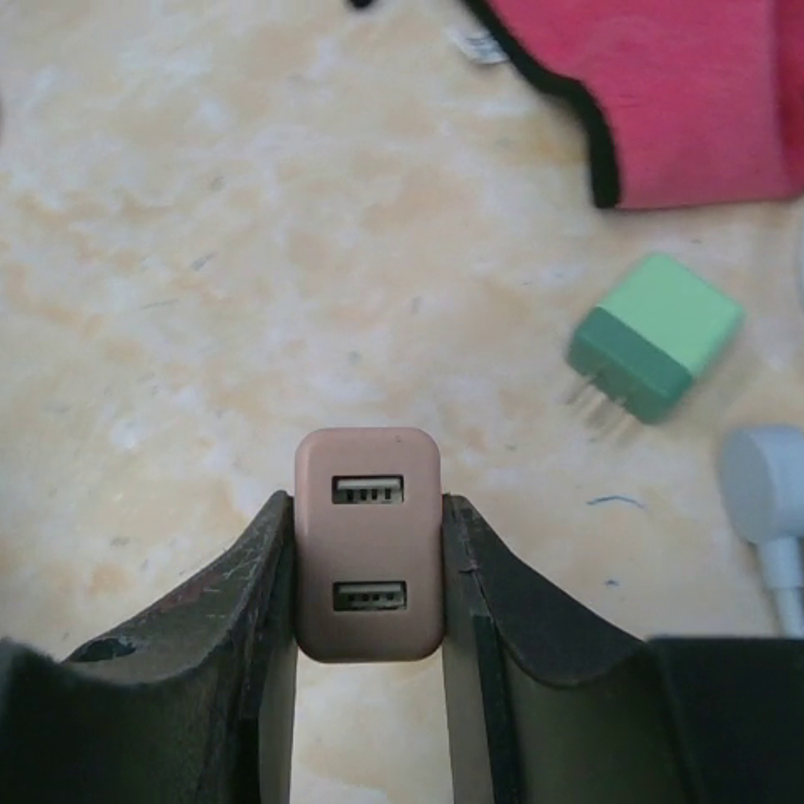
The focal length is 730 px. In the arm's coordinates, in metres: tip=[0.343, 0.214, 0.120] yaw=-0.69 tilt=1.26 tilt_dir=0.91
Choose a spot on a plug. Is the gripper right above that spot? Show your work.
Plug: pixel (367, 468)
Where the gripper would land: (381, 506)
Gap right in the image ≈ 0.000 m
Gap up in the image ≈ 0.000 m
Image right, in the arm's axes = (cos(yaw), sin(yaw)) = (cos(-0.69), sin(-0.69)) = (0.771, -0.637)
Image up, in the arm's axes = (-sin(yaw), cos(yaw)) = (0.637, 0.771)
Move = gap right × image right + gap up × image up = 0.000 × (0.771, -0.637) + 0.000 × (0.637, 0.771) = (0.000, 0.000) m
Goal = tip + move = (0.343, 0.214) + (0.000, 0.000) = (0.343, 0.214) m
Length of the move = √(0.000² + 0.000²) = 0.000 m
Lined up (within 0.02 m)? 0.000 < 0.02, so yes
